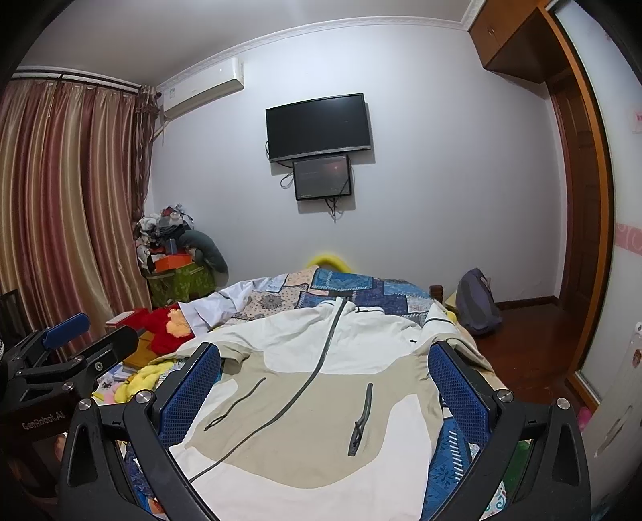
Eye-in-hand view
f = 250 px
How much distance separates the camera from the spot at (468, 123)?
Around 54.3 in
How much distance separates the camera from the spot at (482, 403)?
Around 2.4 in
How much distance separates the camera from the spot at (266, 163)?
Around 68.7 in
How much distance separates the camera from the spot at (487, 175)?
Around 57.5 in
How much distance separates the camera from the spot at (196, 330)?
Around 32.5 in
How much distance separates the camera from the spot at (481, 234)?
Around 62.6 in
